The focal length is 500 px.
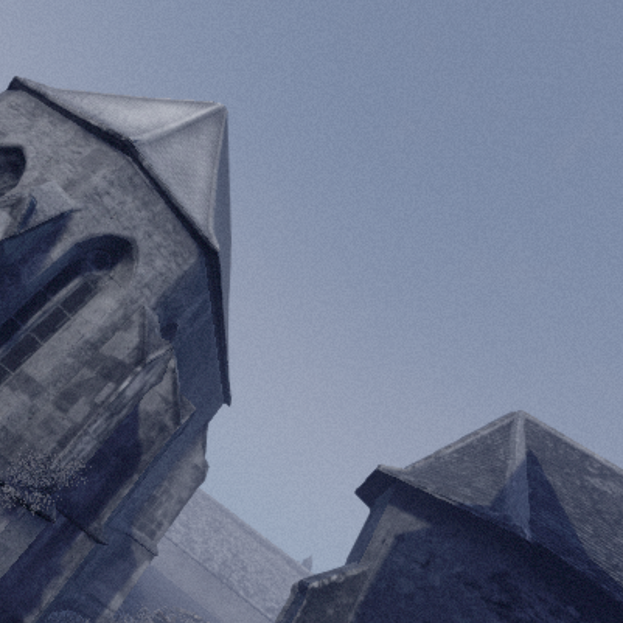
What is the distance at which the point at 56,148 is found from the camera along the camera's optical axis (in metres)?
8.90

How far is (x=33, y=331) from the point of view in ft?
28.9

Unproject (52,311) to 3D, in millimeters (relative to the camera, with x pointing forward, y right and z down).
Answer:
(9000, -4694, -65)

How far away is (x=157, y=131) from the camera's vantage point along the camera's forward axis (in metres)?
10.4

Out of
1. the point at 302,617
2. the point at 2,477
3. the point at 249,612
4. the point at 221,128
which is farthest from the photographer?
the point at 249,612

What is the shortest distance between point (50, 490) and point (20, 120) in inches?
260

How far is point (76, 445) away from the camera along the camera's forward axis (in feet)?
26.6

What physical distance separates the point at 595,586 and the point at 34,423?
11174 millimetres

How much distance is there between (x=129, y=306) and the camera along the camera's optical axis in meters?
9.51

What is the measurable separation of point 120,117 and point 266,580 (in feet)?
195

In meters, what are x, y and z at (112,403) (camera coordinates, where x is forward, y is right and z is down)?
(8.43, -3.29, 1.44)

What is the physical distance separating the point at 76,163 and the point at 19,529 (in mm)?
5953

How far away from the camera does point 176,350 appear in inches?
482

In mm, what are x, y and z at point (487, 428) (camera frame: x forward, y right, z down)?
(15844, 5362, 3424)

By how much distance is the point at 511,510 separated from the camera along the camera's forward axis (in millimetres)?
12099

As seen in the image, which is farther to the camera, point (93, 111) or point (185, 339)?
point (185, 339)

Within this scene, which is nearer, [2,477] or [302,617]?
[2,477]

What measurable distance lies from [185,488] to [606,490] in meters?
13.1

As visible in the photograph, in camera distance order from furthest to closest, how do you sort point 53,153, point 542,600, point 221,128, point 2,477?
point 221,128
point 542,600
point 53,153
point 2,477

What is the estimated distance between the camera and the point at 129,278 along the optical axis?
949 centimetres

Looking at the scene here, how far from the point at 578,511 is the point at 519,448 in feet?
6.65

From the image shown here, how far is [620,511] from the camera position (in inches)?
548
